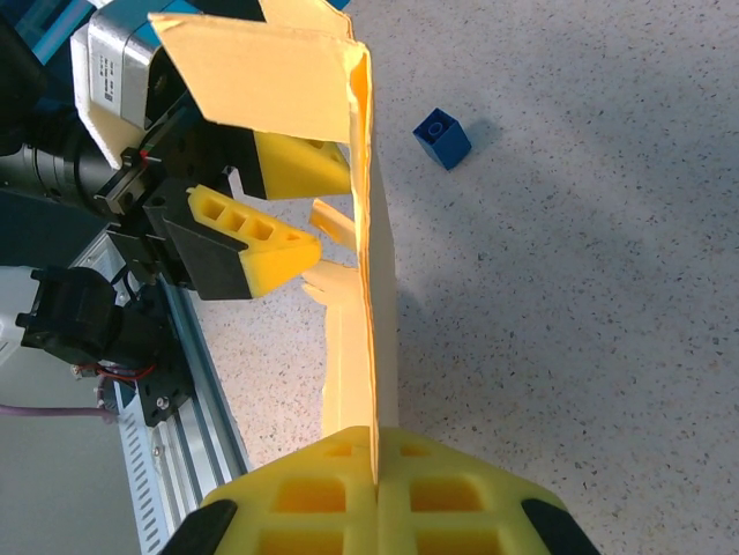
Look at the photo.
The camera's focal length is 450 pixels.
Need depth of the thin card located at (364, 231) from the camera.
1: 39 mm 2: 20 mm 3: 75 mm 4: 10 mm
3: 75 mm
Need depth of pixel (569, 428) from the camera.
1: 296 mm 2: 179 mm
1: 296 mm
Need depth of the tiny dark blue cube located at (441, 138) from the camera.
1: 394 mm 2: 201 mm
1: 394 mm
